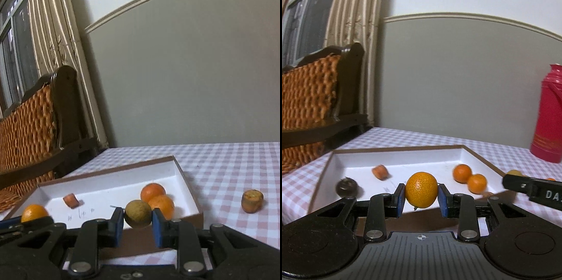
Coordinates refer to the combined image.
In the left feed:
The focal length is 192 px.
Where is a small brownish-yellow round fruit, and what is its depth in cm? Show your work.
Pixel: (138, 213)
Edge pixels: (138, 199), (138, 227)
Size in the image = 227 - 199 = 28 px
True size ≈ 2.1 cm
Depth = focal length * true size / size in the image = 192 * 2.1 / 28 = 14.4 cm
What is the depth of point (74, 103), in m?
0.734
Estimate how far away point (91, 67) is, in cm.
73.4
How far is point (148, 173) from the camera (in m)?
0.397
